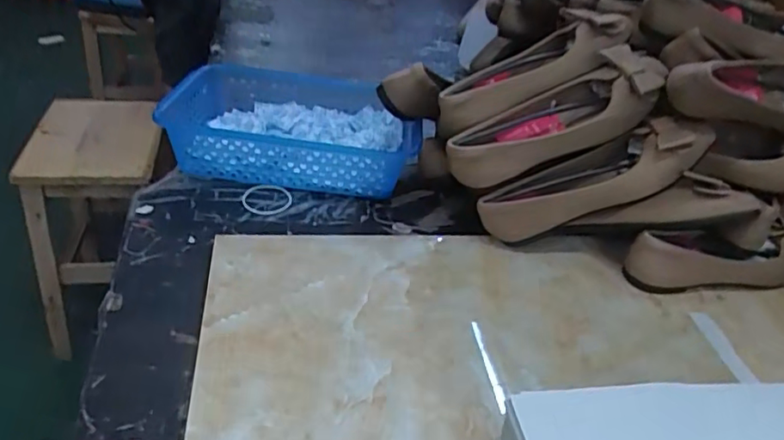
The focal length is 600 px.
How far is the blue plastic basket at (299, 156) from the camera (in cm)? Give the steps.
Edge pixels: (154, 113), (421, 147)
Physical span across the view ≈ 37.4 cm
Span in the image = √((421 - 154)² + (147 - 113)²) = 269 px
Depth = focal length × physical span / span in the image = 600 × 37.4 / 269 = 83.4 cm
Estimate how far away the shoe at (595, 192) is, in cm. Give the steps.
Edge pixels: (487, 230), (712, 129)
Physical span across the view ≈ 28.0 cm
Span in the image = √((712 - 487)² + (230 - 129)²) = 247 px
Depth = focal length × physical span / span in the image = 600 × 28.0 / 247 = 68.0 cm
